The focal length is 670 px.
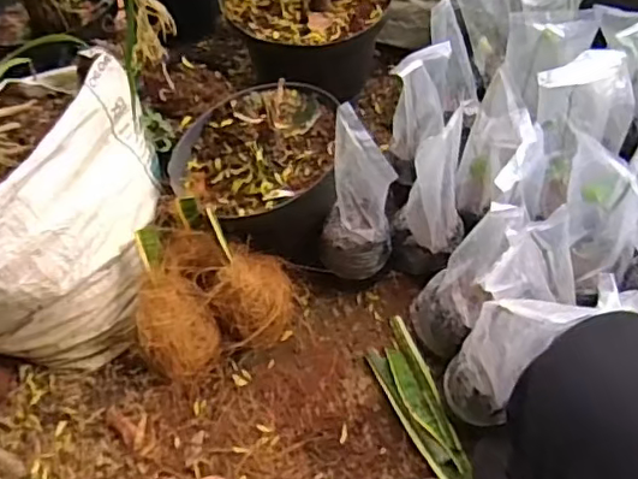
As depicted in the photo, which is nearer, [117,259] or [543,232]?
[543,232]

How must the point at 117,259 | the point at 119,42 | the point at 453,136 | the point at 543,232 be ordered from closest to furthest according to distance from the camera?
the point at 543,232 < the point at 453,136 < the point at 117,259 < the point at 119,42

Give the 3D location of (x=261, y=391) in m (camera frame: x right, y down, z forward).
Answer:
(-0.069, 0.183, 0.835)

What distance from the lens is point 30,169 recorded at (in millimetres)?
742

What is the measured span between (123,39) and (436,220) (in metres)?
0.55

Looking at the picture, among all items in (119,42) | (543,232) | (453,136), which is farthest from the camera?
(119,42)

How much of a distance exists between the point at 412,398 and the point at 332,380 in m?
0.10

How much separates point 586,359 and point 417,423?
447 millimetres

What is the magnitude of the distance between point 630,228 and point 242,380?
1.599 ft

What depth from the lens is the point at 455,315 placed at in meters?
0.77

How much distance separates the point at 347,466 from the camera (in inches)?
30.51

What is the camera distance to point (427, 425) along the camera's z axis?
2.550 feet

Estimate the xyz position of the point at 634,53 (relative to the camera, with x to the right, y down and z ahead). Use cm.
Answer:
(40.5, -23.7, 82.8)

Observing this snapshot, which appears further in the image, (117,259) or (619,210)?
(117,259)

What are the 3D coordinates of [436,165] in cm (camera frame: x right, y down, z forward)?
(13.5, -8.5, 76.3)

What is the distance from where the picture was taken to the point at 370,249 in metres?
0.85

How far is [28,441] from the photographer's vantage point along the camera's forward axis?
32.98 inches

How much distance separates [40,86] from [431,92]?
21.58 inches

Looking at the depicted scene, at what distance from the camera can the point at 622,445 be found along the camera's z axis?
0.35 m

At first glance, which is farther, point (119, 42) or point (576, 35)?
point (119, 42)

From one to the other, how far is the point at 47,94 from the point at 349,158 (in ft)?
1.53

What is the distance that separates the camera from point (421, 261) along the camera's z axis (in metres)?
0.87

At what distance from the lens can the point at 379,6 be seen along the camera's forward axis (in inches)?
41.45
